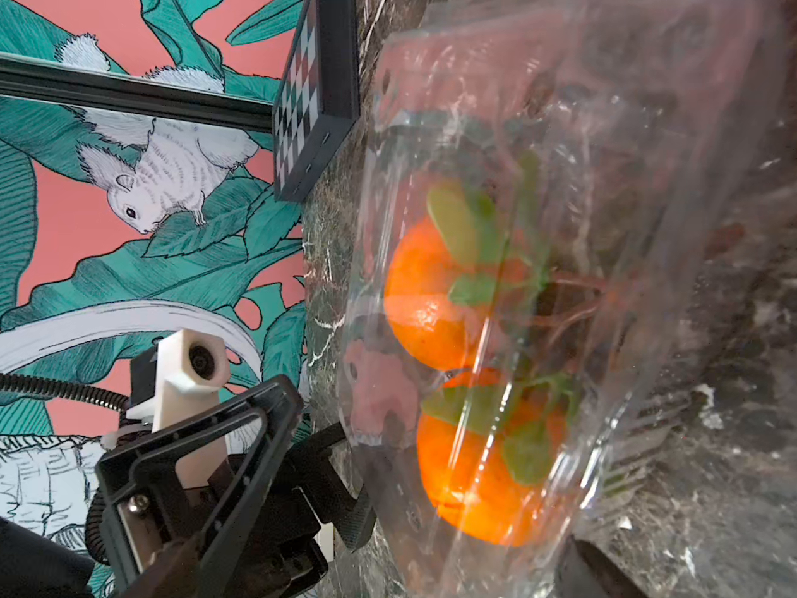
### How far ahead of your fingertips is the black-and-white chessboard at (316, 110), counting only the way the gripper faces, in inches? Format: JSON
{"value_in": 14.3}

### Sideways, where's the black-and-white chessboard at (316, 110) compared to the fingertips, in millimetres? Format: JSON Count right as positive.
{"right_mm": -58}

